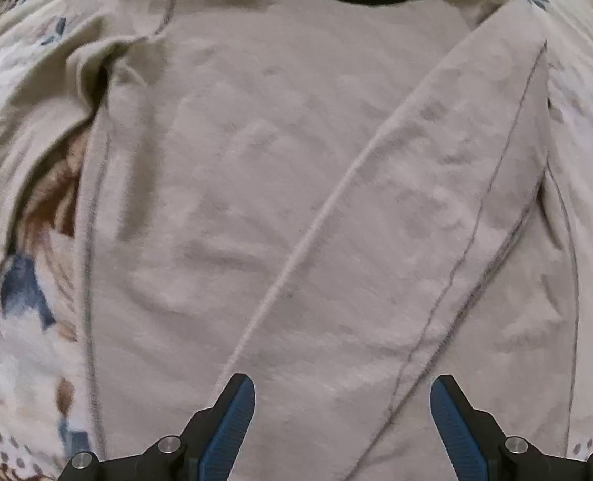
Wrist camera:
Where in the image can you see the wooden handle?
not in frame
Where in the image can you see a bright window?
no bright window visible
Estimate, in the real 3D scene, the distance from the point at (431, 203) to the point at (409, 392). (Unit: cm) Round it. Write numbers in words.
ten centimetres
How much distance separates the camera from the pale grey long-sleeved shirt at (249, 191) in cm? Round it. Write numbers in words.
sixteen centimetres
